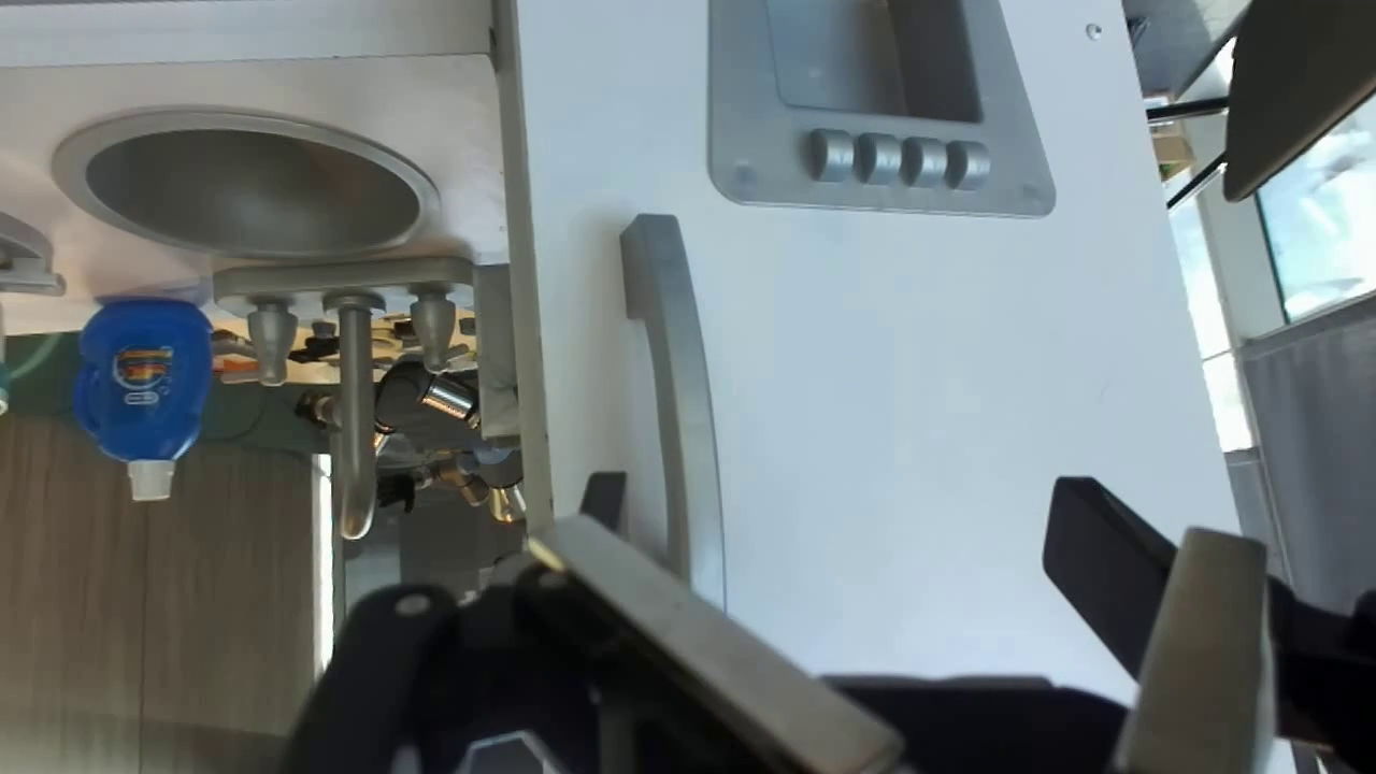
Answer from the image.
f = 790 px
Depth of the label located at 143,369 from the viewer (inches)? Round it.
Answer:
19 in
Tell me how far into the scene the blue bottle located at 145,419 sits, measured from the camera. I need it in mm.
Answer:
489 mm
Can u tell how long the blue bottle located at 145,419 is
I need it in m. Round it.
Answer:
0.11 m
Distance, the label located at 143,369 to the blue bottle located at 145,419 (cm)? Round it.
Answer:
3 cm
